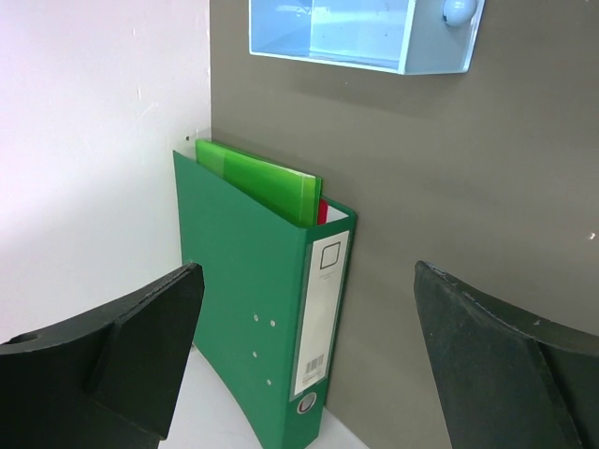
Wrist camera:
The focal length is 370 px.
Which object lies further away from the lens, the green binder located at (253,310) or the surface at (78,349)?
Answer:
The green binder located at (253,310) lies farther out.
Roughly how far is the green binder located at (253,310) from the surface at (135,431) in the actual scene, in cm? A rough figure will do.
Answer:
About 31 cm.
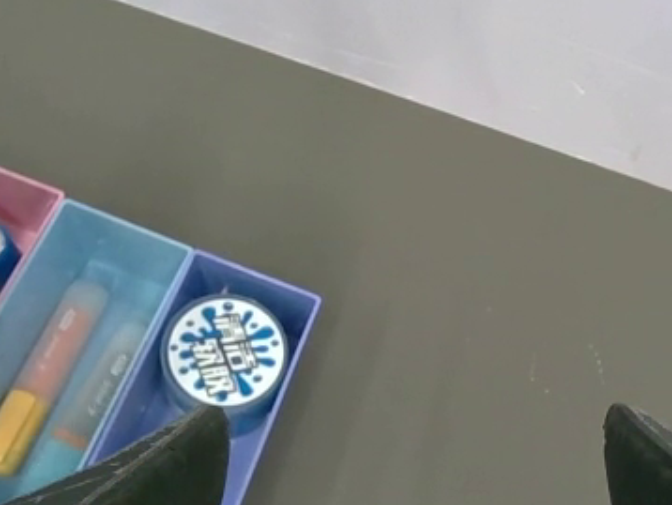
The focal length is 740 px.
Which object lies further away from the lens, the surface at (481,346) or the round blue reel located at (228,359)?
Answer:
The surface at (481,346) lies farther out.
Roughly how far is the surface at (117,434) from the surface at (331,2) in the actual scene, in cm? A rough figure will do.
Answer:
About 31 cm.
